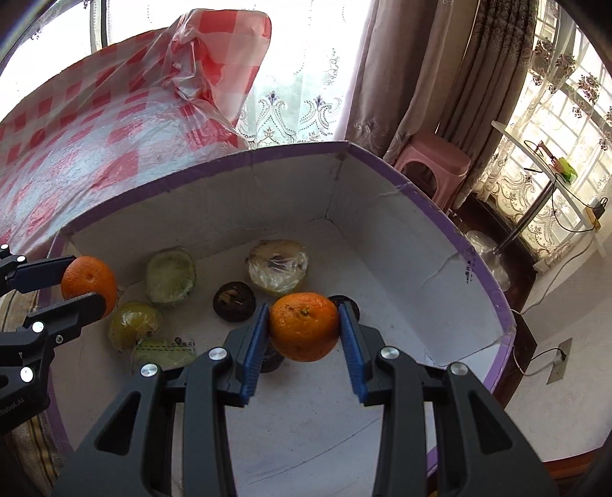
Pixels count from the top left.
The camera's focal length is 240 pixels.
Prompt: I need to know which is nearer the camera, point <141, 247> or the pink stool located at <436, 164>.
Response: Point <141, 247>.

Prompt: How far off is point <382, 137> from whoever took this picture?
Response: 0.907 meters.

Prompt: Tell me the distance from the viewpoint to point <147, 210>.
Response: 0.170 meters.

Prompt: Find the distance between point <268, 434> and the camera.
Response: 0.158 meters.

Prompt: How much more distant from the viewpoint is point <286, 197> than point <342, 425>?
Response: 0.083 meters.

